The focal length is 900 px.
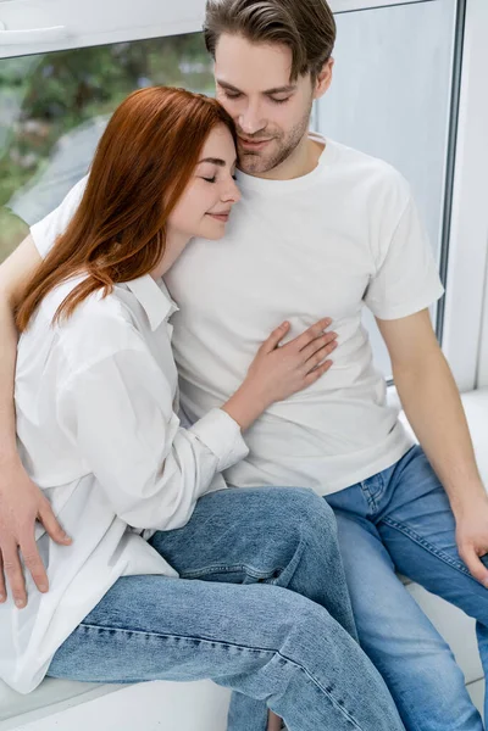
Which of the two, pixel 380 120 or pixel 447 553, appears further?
pixel 380 120

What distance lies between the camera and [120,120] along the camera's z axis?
1.25 m

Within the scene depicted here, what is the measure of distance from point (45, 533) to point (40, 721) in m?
0.29

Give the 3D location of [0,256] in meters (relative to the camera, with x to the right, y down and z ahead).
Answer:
(-0.45, -0.20, 1.66)

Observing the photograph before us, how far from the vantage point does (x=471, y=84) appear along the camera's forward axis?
179 centimetres

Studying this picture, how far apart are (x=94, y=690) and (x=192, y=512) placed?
0.31 metres

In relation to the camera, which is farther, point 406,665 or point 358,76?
point 358,76

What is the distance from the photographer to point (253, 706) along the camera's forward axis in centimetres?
133

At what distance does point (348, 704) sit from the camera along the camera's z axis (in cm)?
114

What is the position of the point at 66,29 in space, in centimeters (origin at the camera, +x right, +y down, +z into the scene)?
(-29, -54, 144)

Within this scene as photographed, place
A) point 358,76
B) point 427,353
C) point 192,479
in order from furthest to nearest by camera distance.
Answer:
point 358,76 → point 427,353 → point 192,479

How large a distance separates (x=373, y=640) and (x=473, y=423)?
0.78 metres

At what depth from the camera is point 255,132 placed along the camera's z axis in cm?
129

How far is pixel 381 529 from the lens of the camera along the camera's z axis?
147 cm

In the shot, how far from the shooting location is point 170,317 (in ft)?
4.69

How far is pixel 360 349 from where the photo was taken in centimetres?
150

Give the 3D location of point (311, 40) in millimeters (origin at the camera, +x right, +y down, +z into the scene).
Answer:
(95, -454, 1253)

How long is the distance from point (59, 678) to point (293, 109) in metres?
0.87

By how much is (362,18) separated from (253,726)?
129 cm

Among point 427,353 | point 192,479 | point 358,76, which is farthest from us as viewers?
point 358,76

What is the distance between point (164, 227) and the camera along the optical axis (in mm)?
1296

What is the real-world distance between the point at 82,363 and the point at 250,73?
0.47 metres
